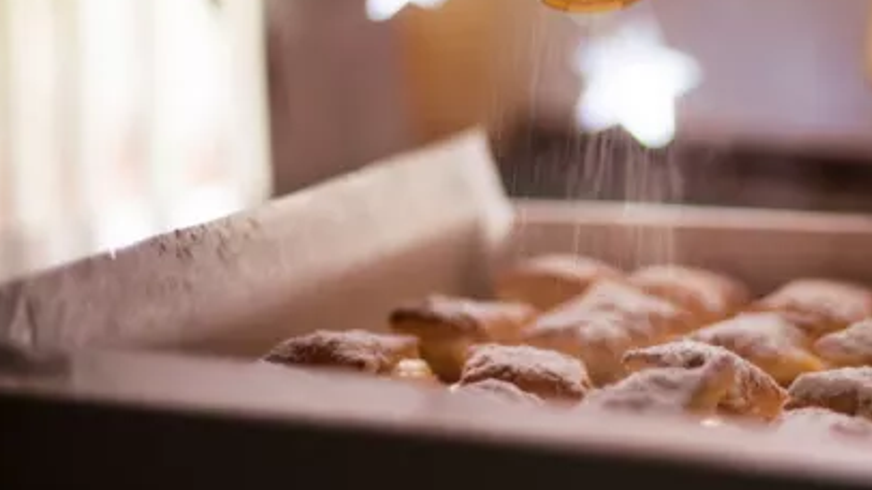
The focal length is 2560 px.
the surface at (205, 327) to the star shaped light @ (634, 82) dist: 0.45 m.
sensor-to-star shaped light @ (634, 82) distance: 1.41 m.
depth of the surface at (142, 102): 1.63 m.
